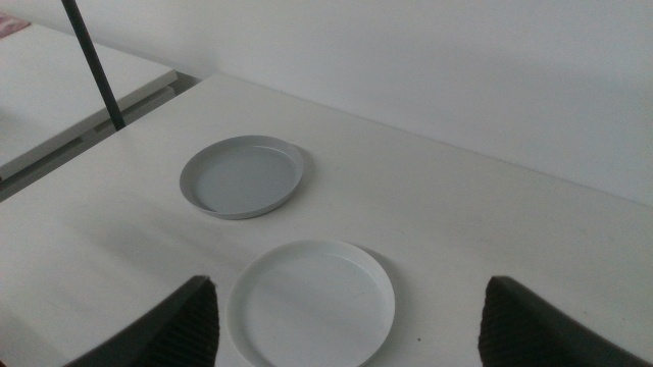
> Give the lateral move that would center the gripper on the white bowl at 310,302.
I'd say 0.9 in left.
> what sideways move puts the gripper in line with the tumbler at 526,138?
I don't see any tumbler in this image.
